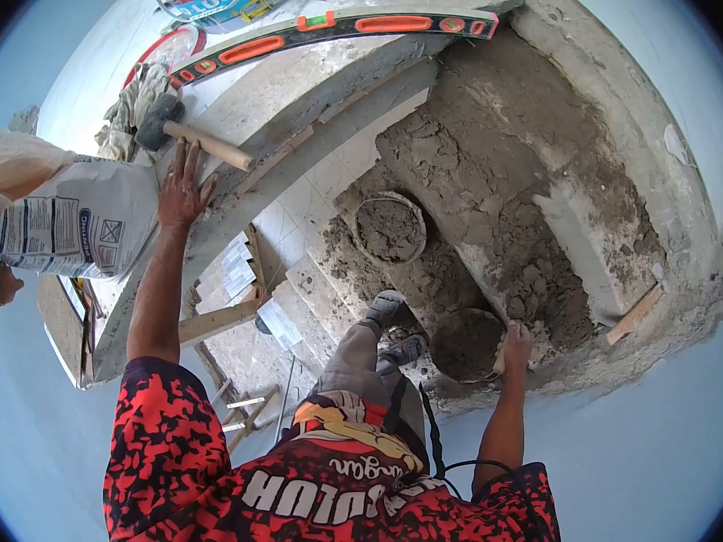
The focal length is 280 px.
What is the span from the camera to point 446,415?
2.797 feet

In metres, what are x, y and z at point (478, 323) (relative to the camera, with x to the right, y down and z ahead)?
(0.361, 0.159, 0.796)

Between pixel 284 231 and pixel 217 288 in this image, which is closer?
pixel 217 288

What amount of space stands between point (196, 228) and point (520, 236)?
0.857 m

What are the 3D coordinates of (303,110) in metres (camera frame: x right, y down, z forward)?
(-0.102, -0.287, 0.430)

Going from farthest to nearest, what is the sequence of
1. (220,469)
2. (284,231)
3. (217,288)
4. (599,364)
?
1. (284,231)
2. (217,288)
3. (599,364)
4. (220,469)

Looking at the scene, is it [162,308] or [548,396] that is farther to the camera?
[548,396]

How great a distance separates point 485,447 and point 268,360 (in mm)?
2379

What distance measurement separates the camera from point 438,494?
21.4 cm

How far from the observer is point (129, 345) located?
22.8 centimetres

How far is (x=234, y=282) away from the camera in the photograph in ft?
8.863

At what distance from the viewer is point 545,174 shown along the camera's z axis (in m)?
0.550

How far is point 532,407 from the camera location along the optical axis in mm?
551

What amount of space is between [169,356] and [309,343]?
1678mm

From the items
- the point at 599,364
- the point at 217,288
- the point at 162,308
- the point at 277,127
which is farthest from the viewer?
the point at 217,288

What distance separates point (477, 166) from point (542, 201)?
21.6cm

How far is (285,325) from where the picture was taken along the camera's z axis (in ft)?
6.887

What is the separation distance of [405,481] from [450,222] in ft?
2.110

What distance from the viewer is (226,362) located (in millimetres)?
2561

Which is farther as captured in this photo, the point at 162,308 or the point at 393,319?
the point at 393,319

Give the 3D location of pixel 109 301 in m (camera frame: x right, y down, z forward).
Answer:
(-0.582, 0.063, 0.444)

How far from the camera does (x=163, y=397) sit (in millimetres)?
191

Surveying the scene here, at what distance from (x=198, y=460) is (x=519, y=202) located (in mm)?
877
